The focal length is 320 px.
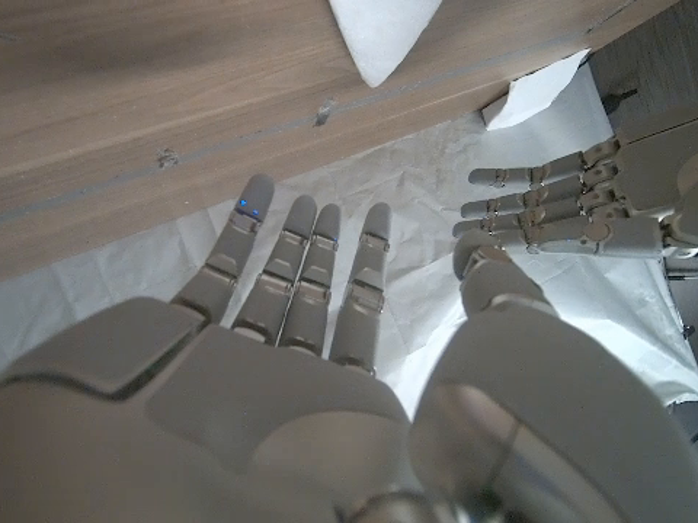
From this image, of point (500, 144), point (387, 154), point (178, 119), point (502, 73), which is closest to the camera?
point (178, 119)

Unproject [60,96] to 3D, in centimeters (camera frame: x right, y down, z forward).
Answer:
(-15.7, -8.3, 16.5)

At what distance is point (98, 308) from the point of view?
496 mm

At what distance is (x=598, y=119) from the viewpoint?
877 mm

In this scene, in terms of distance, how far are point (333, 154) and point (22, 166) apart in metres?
0.44

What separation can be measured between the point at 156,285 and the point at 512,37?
0.60 metres

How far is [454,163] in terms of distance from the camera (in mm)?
731

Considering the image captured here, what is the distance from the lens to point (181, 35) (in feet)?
0.54

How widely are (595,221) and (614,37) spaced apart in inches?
26.00

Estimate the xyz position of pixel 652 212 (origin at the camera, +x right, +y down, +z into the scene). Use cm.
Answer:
(19.8, -2.9, 23.2)

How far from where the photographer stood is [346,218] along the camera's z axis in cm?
62.7

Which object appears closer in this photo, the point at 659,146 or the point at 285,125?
the point at 659,146

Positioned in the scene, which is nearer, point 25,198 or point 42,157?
point 42,157

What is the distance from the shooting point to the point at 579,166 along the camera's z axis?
28.6 centimetres

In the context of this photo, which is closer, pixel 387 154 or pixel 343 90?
pixel 343 90

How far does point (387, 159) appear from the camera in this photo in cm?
68.6

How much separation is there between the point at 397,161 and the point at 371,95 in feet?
1.05

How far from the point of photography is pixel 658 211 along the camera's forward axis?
0.754ft

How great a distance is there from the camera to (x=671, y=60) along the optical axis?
5.137 feet

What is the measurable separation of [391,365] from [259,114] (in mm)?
459

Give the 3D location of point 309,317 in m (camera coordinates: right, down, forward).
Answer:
(-0.014, 0.017, 0.106)

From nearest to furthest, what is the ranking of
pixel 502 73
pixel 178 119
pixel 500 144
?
1. pixel 178 119
2. pixel 502 73
3. pixel 500 144

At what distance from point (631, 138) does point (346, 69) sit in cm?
22.7
